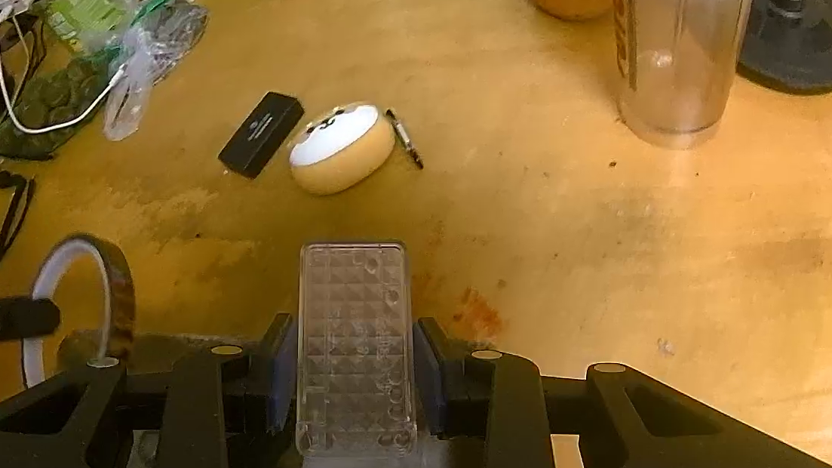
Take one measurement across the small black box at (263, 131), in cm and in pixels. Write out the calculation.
Actual size ≈ 7.3 cm
Opposite edges: (232, 173), (290, 96)
Size in the image = √((290 - 232)² + (173 - 96)²) = 96 px
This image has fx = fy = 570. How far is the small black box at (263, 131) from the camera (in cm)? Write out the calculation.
Depth = focal length × actual size / size in the image = 570 × 7.3 / 96 = 43.3 cm
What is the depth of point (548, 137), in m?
0.342
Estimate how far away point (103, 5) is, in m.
0.576
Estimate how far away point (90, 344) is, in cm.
27.5
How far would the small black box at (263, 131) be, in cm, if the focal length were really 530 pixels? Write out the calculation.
Depth = focal length × actual size / size in the image = 530 × 7.3 / 96 = 40.3 cm
